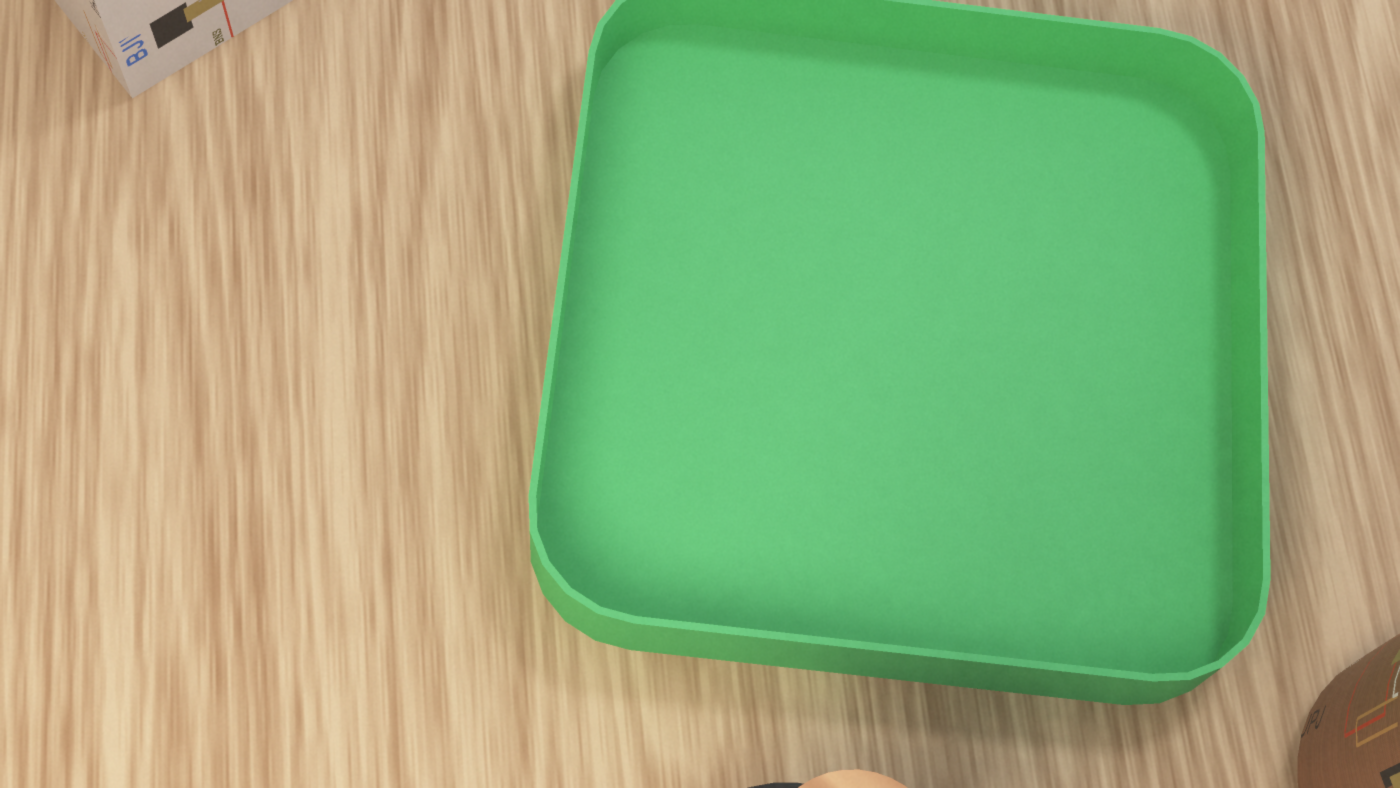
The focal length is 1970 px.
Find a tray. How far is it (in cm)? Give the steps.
Pixel: (911, 348)
Opposite edges: (555, 300), (1267, 379)
Size in pixels = √((1267 - 555)² + (379 - 300)²) = 716 px
Actual size ≈ 21.0 cm
Distance from the camera = focal length · actual size / size in pixels = 1970 · 21.0 / 716 = 57.8 cm
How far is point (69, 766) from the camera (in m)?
0.538
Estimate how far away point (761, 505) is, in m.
0.577
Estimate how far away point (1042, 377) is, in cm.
59.8
